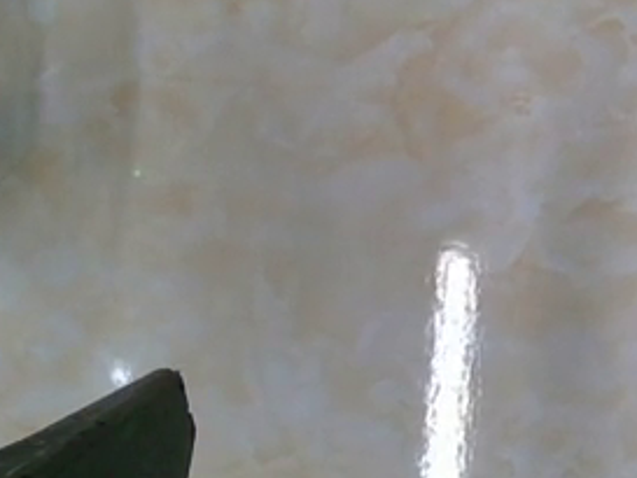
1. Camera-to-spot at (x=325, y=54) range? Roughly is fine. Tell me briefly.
Around 38cm.
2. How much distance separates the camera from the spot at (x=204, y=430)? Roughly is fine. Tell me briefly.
Roughly 38cm from the viewpoint.
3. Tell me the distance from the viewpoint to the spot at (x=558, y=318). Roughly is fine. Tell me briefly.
Depth: 34cm.
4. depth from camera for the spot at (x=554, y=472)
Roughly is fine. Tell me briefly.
It's roughly 34cm from the lens.
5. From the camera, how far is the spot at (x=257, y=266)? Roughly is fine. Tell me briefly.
Somewhere near 38cm.
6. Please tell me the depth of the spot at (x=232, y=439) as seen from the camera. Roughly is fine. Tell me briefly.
38cm from the camera.
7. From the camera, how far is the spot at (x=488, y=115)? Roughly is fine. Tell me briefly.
35cm.
